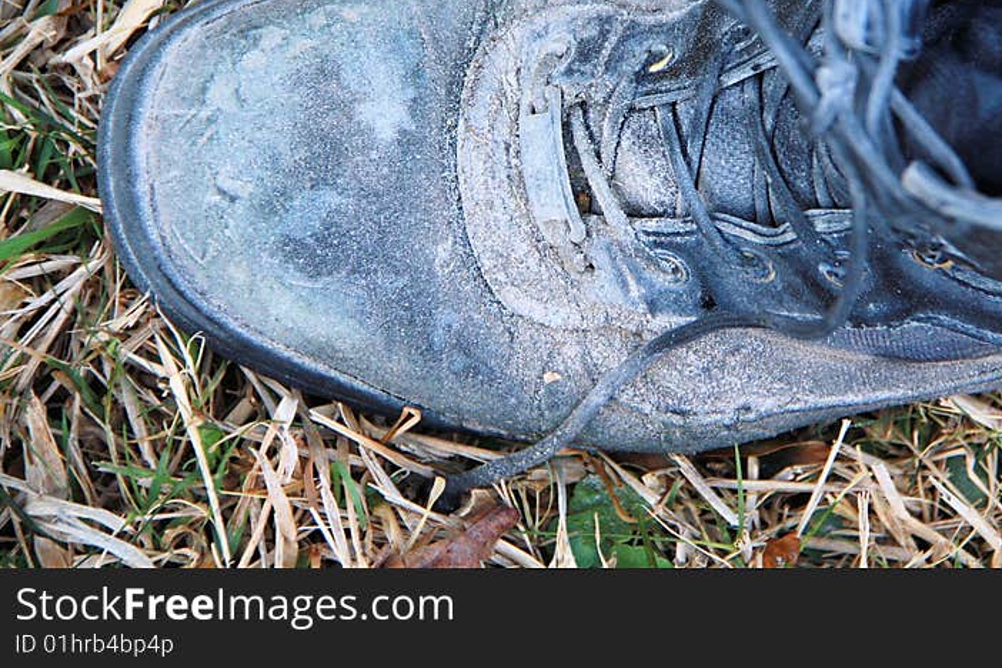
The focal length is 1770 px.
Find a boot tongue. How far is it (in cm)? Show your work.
Pixel: (714, 160)
Edge pixels: (614, 170), (811, 147)
Apparent size = √((811 − 614)² + (170 − 147)²) = 198 px
Real size ≈ 4.3 cm
Depth = focal length × real size / apparent size = 1770 × 4.3 / 198 = 38.4 cm
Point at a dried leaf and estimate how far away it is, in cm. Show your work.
Pixel: (463, 543)
Edge pixels: (384, 565), (518, 518)
Apparent size = √((518 − 384)² + (565 − 518)²) = 142 px
Real size ≈ 3.4 cm
Depth = focal length × real size / apparent size = 1770 × 3.4 / 142 = 42.4 cm
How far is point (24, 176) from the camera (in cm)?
41.8
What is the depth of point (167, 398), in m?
0.42
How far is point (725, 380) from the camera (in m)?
0.40
